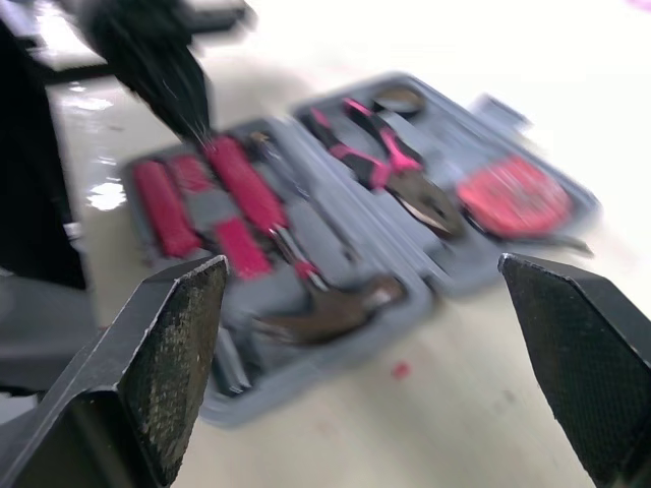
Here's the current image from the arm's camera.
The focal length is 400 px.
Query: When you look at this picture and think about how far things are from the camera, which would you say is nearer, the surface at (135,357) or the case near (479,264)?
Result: the surface at (135,357)
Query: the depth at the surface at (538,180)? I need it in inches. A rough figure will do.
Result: about 10 inches
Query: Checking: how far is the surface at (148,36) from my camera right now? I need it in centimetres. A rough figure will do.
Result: about 22 centimetres
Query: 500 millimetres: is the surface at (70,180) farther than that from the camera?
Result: no
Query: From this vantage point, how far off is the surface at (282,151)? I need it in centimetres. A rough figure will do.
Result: about 29 centimetres
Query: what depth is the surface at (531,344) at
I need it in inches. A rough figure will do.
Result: about 3 inches
